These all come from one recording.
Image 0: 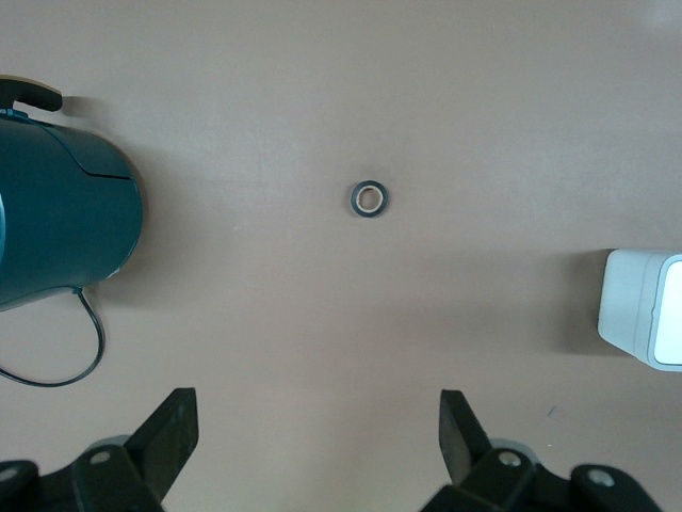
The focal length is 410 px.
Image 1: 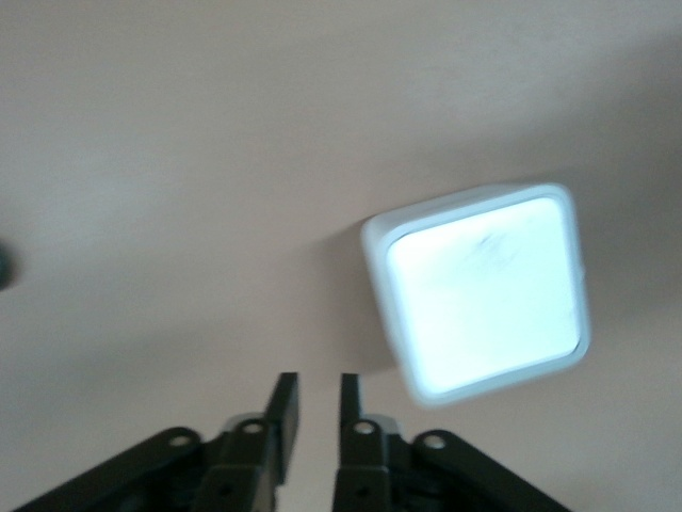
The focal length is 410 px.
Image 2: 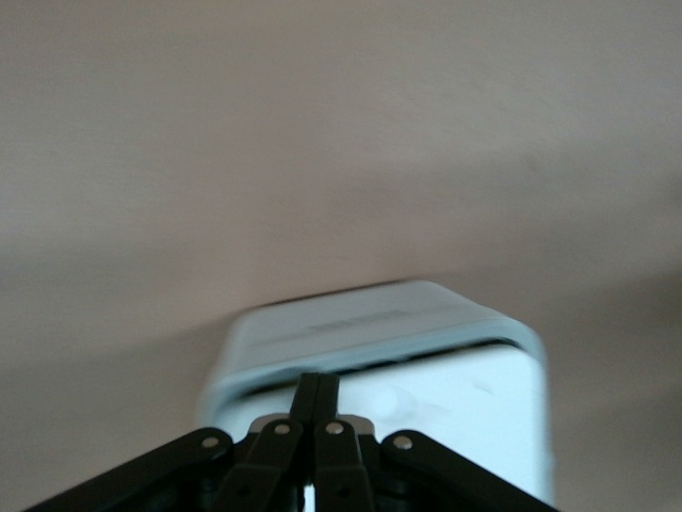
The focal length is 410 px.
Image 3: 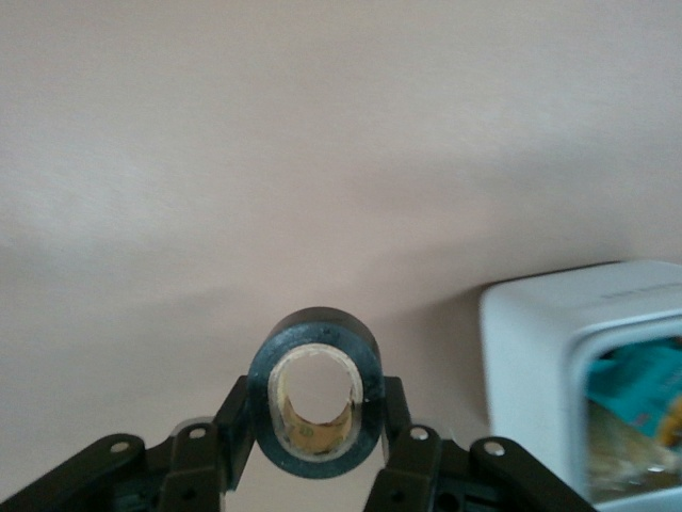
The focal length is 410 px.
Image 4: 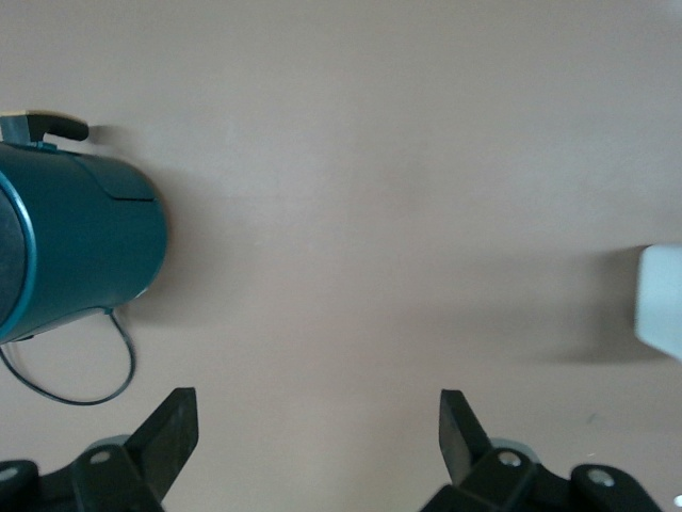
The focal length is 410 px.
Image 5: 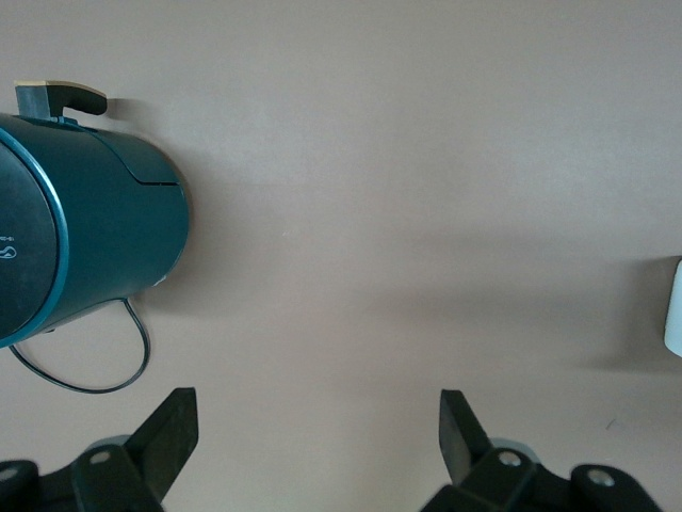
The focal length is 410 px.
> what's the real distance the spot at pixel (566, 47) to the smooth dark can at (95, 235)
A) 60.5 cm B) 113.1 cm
A
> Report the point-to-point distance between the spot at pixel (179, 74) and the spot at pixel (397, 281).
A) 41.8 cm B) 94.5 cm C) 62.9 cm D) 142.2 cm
A
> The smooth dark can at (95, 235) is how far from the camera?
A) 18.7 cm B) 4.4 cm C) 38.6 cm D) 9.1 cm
C
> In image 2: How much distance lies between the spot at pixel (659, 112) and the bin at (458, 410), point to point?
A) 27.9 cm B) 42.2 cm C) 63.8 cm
A
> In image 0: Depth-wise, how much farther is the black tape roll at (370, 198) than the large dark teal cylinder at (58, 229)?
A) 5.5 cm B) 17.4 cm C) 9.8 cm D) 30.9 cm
B
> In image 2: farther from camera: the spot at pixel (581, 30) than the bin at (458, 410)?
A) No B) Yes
B
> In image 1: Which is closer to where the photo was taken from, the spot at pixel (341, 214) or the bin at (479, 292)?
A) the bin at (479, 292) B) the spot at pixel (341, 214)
A
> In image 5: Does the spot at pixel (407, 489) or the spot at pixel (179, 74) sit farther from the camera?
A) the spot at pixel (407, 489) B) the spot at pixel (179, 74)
A
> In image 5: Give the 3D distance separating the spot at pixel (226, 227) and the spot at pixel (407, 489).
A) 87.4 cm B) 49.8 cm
B
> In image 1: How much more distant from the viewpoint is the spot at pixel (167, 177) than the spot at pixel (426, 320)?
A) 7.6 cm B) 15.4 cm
A
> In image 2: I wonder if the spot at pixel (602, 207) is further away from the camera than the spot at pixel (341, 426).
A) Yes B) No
A
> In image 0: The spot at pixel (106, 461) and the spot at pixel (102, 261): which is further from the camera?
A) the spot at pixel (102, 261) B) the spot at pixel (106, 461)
A
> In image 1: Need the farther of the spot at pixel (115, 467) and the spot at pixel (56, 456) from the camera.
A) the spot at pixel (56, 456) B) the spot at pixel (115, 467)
A
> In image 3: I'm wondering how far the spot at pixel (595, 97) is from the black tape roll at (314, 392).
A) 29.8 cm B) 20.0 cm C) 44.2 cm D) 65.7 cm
A
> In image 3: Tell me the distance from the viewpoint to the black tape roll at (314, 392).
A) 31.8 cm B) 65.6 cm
A
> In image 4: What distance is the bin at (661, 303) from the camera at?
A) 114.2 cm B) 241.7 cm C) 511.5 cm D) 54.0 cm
D
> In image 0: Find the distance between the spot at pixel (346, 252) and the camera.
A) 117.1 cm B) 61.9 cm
B
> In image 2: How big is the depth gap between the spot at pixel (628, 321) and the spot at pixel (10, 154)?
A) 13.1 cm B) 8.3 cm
B
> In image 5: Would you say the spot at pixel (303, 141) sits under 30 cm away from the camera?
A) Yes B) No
B
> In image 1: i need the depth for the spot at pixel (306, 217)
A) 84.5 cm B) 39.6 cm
B
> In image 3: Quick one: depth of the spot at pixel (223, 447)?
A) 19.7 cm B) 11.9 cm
B
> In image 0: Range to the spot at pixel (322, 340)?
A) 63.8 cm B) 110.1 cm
A
